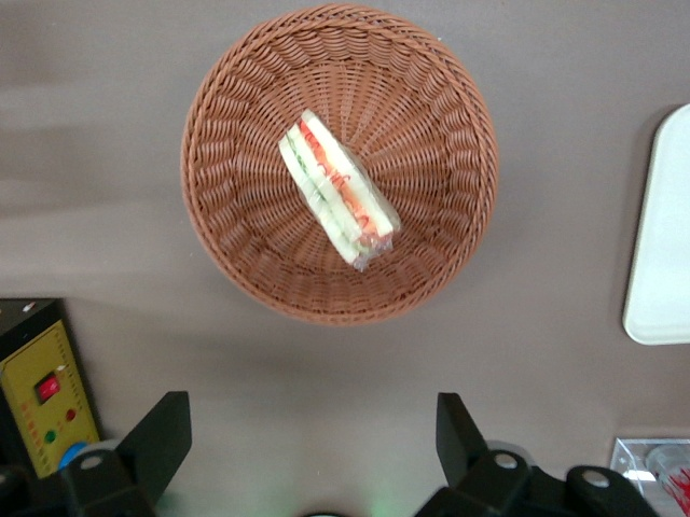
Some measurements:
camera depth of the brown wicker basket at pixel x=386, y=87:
15.4 inches
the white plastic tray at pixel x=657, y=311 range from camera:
18.8 inches
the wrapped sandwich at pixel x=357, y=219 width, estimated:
2.2 inches
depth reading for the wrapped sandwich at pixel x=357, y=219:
13.1 inches
